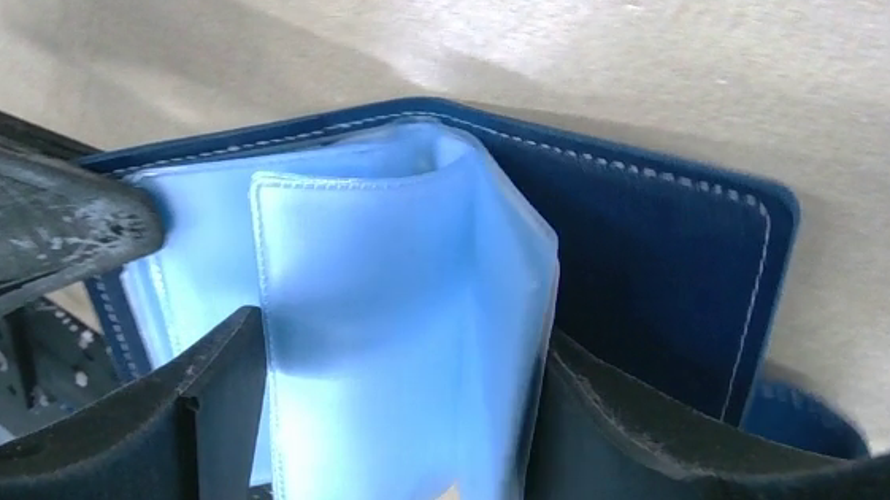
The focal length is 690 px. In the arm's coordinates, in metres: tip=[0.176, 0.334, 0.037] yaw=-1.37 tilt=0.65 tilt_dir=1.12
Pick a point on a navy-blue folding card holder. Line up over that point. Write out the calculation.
Navy-blue folding card holder: at (673, 227)
Going straight down, the gripper lands at: (383, 318)
Error right in the image ≈ 0.051 m
Error up in the image ≈ 0.024 m
Image right, in the arm's axes = (cos(yaw), sin(yaw)) = (cos(-1.37), sin(-1.37)) = (0.199, -0.980)
Image up, in the arm's axes = (-sin(yaw), cos(yaw)) = (0.980, 0.199)
Move = error right × image right + error up × image up = 0.051 × (0.199, -0.980) + 0.024 × (0.980, 0.199) = (0.034, -0.045) m
New position = tip + move = (0.176, 0.334) + (0.034, -0.045) = (0.210, 0.289) m
Distance to move = √(0.034² + (-0.045)²) = 0.056 m
Lined up before the move (within 0.02 m)? 0.056 ≥ 0.02, so no
